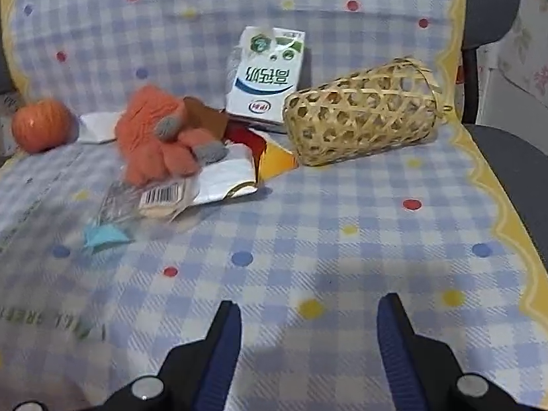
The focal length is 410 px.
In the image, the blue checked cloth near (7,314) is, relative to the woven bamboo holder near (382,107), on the left.
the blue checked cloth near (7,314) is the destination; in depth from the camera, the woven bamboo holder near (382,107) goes closer
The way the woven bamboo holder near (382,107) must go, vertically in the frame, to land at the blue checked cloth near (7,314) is down.
